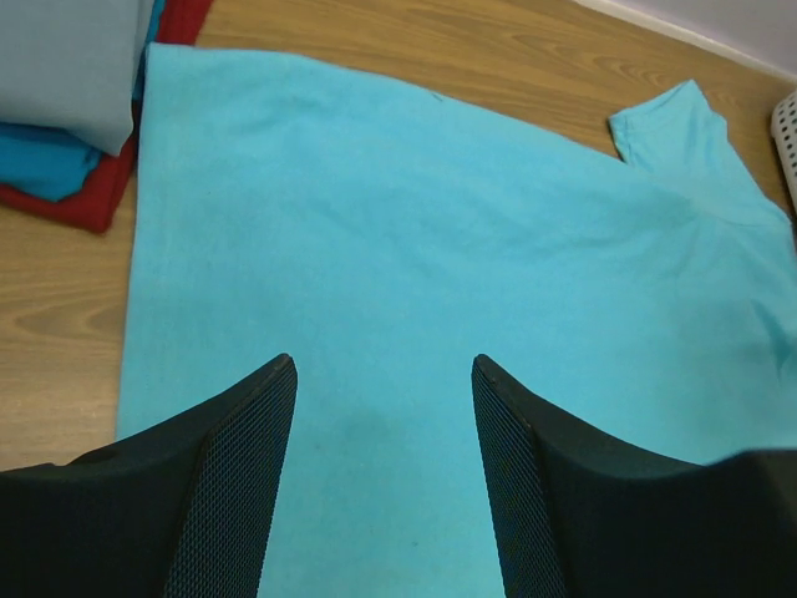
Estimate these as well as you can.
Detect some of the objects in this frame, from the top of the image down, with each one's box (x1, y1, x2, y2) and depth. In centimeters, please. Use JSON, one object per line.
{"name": "red folded cloth", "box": [0, 0, 213, 233], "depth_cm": 22.8}
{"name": "gray folded cloth", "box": [0, 0, 153, 154], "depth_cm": 20.3}
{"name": "turquoise cloth", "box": [0, 0, 166, 202], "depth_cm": 21.4}
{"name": "turquoise cloth", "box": [117, 45, 797, 598], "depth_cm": 30.2}

